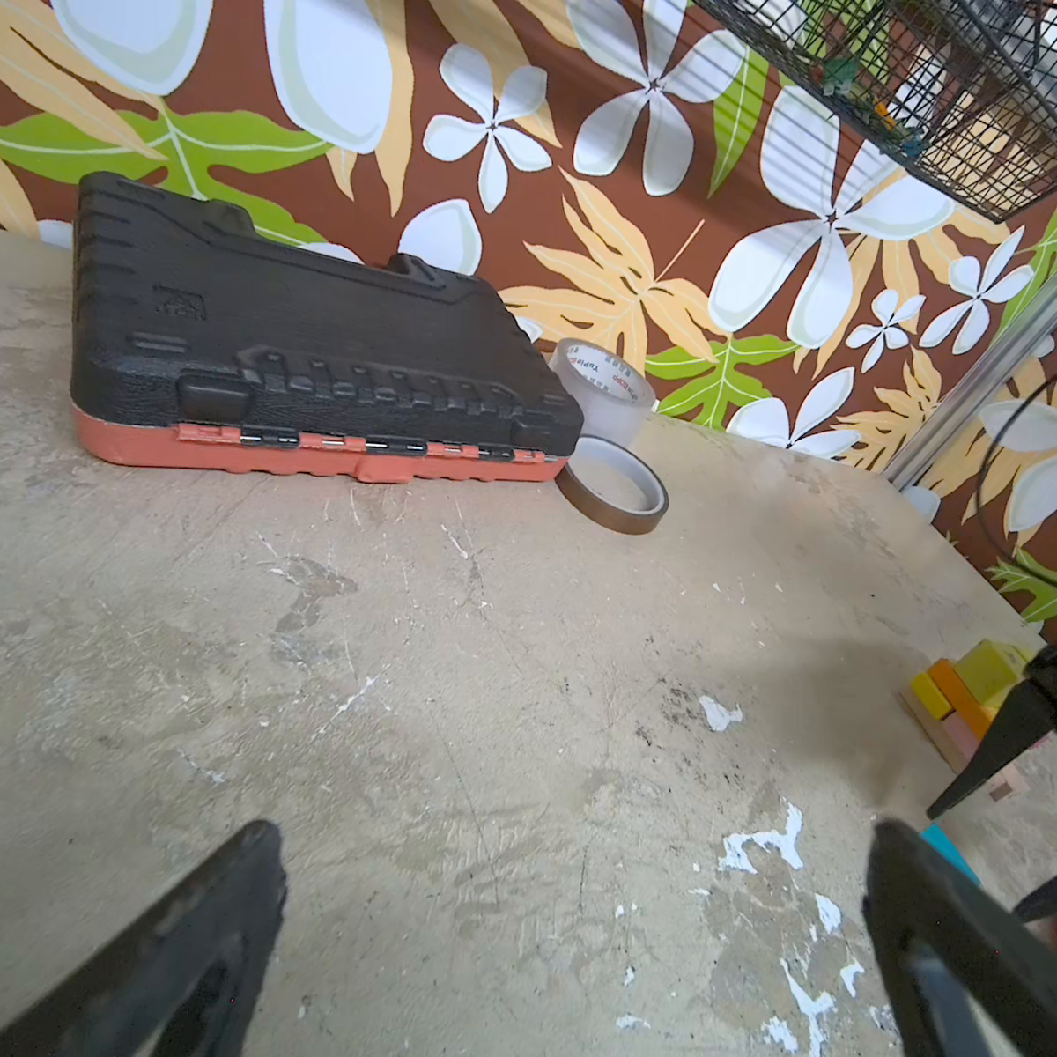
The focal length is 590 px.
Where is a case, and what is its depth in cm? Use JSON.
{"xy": [257, 354], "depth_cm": 27.7}
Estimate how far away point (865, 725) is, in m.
0.390
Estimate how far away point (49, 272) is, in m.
0.344
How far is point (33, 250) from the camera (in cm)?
35.2
